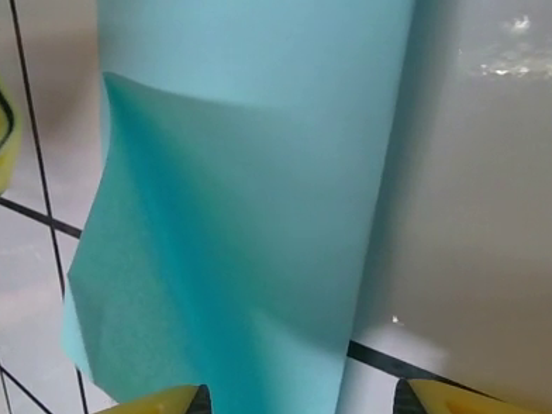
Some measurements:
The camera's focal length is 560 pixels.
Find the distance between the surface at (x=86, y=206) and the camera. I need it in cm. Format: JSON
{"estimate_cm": 17.4}

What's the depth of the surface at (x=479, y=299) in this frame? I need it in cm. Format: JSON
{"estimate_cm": 8.6}

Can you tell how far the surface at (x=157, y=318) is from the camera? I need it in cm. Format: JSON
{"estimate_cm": 15.3}

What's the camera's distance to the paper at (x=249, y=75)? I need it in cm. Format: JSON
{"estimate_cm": 10.9}

